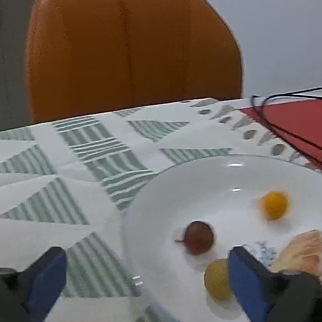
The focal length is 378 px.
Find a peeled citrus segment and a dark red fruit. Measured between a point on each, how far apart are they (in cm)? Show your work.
Peeled citrus segment: pixel (303, 252), depth ≈ 25.5 cm
Dark red fruit: pixel (198, 236), depth ≈ 26.8 cm
Offset across the image ≈ 7.8 cm
Depth offset = 26.8 - 25.5 = 1.3 cm
Total distance = sqrt(offset across the image^2 + depth offset^2) = sqrt(7.8^2 + 1.3^2) = 7.9 cm
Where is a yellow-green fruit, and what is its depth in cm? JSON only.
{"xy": [216, 277], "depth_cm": 23.2}
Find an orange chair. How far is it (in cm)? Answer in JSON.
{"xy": [132, 49], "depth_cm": 74.8}
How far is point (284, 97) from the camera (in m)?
0.594
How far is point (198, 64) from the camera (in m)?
0.782
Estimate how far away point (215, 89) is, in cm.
79.0
